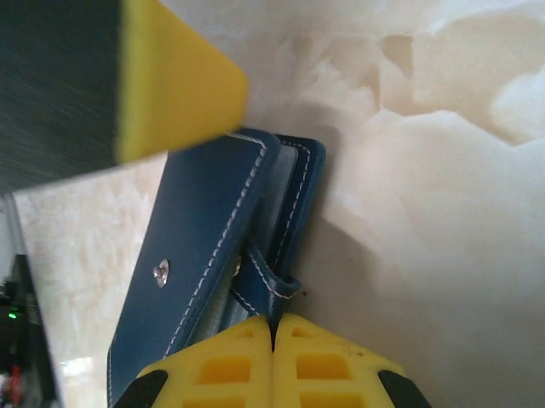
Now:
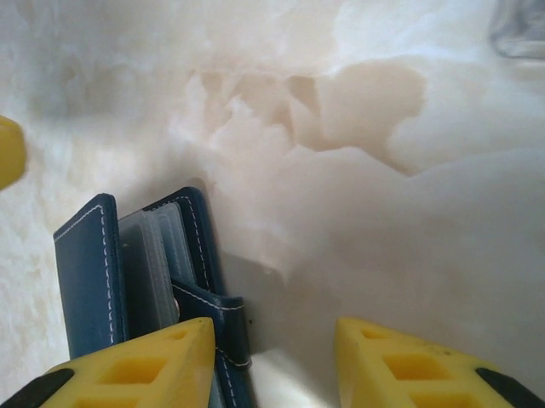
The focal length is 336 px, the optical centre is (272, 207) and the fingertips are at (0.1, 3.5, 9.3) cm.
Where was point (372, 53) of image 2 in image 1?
[488, 3]
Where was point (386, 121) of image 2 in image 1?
[494, 81]
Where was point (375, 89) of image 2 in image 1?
[484, 45]
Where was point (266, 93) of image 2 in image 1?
[357, 55]
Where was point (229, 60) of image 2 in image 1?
[322, 23]
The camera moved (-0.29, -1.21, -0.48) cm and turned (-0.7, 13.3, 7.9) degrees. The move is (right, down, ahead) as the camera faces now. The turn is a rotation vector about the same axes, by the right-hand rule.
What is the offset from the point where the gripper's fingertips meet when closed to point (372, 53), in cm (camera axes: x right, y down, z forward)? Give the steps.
Match in image 1: (488, 3)
Lens distortion: small
Corrected for the turn = (488, 3) rotated by (0.7, -13.3, -7.9) degrees = (366, -2)
Disparity in y = -2 - 53 = -55 px
Pixels from centre = -2 - 207 = -209 px
Depth = (focal length × move down - pixels from centre × move ahead) / disparity = (336 × (-1.21) - (-209) × (-0.48)) / (-55) = (-406.56 - 100.32) / (-55) = -506.88 / (-55) = 9.2 cm
Right of the camera = (x - centre x) × depth / focal length = (372 - 272) × 9.2 / 336 = 2.7 cm
Down from the camera = (y - centre y) × depth / focal length = (53 - 207) × 9.2 / 336 = -4.2 cm
Offset = (right, down, depth) - fingertips = (2.7, -4.2, 9.2) - (0.1, 3.5, 9.3) = (2.6, -7.7, -0.1) cm
Would closing now pinch that exact spot? no
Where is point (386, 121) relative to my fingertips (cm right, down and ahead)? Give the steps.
Match in image 1: (494, 81)
Lens distortion: small
Corrected for the turn = (494, 81) rotated by (0.7, -13.3, -7.9) degrees = (379, 69)
Disparity in y = 69 - 121 = -52 px
Pixels from centre = 69 - 207 = -138 px
Depth = (focal length × move down - pixels from centre × move ahead) / disparity = (336 × (-1.21) - (-138) × (-0.48)) / (-52) = (-406.56 - 66.24) / (-52) = -472.8 / (-52) = 9.1 cm
Right of the camera = (x - centre x) × depth / focal length = (386 - 272) × 9.1 / 336 = 3.1 cm
Down from the camera = (y - centre y) × depth / focal length = (121 - 207) × 9.1 / 336 = -2.3 cm
Offset = (right, down, depth) - fingertips = (3.1, -2.3, 9.1) - (0.1, 3.5, 9.3) = (3.0, -5.8, -0.2) cm
Would closing now pinch that exact spot? no
